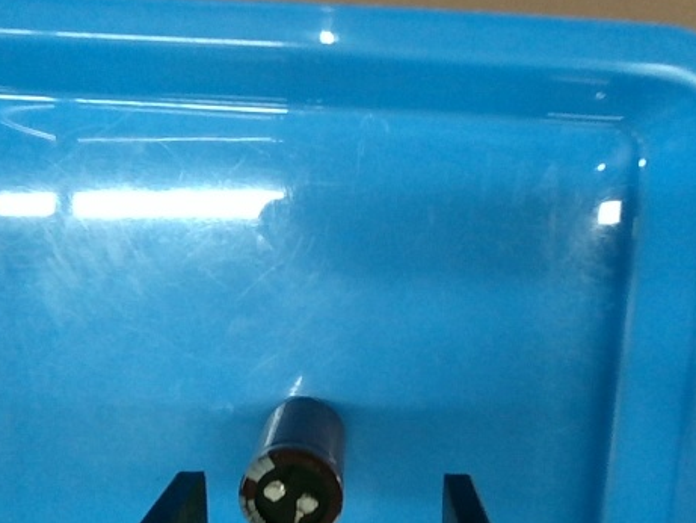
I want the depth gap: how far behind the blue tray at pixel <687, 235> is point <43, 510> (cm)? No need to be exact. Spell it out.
Three centimetres.
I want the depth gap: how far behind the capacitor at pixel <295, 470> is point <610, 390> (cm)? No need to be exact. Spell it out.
Four centimetres.
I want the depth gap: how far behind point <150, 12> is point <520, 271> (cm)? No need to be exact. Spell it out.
Four centimetres.
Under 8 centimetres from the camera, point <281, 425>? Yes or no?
No.
